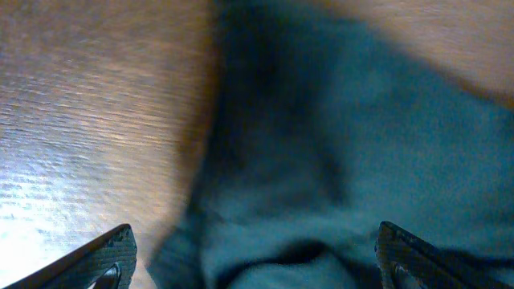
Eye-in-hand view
In camera coordinates, the dark fabric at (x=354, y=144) has a depth of 12 cm.
The left/right displacement of the dark fabric relative to the tool tip is 5 cm to the right.
